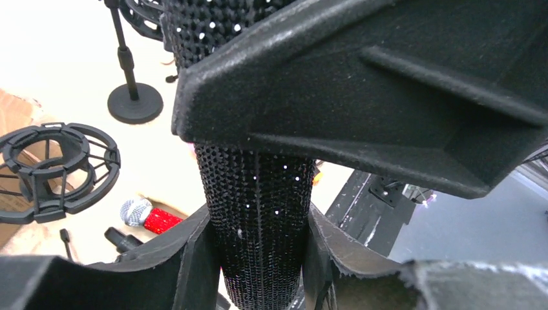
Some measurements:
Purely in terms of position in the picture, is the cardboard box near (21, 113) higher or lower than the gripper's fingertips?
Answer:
higher
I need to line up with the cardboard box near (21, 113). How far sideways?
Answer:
0.343 m left
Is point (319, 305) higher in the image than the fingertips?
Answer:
no
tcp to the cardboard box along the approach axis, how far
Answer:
approximately 0.215 m
